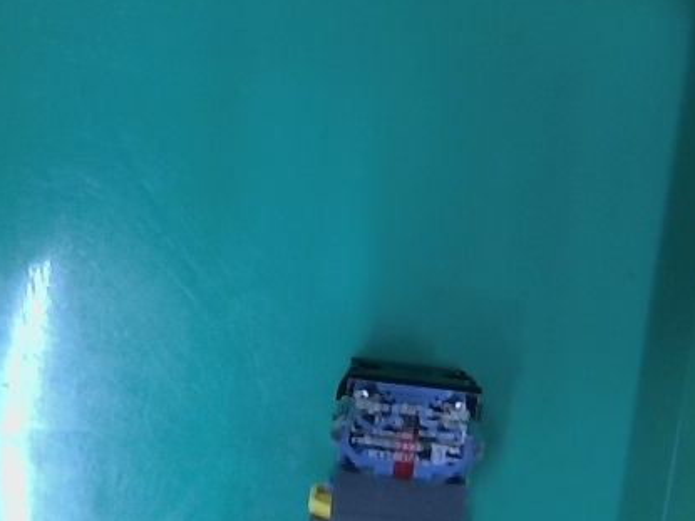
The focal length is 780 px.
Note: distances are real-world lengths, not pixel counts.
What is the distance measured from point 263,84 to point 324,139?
2.1 centimetres

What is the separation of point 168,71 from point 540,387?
131mm

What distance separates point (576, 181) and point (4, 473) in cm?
17.6

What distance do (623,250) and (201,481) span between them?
133mm

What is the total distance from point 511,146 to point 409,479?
91mm

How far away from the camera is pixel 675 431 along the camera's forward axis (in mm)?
213

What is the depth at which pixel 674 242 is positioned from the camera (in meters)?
0.210

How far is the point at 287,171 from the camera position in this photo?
0.209m

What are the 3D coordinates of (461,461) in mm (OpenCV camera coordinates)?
(28, 49, 187)

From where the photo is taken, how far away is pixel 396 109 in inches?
8.17

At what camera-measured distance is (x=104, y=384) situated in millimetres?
214

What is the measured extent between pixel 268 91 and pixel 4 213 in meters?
0.077

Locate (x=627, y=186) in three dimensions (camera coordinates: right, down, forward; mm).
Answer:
(75, -20, 209)

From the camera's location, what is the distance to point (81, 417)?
0.214 meters

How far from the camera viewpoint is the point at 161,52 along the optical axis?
20.6 cm

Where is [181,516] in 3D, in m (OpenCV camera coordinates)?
(-0.046, 0.072, 0.217)

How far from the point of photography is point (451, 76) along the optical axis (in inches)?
8.14

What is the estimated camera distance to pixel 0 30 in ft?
0.675
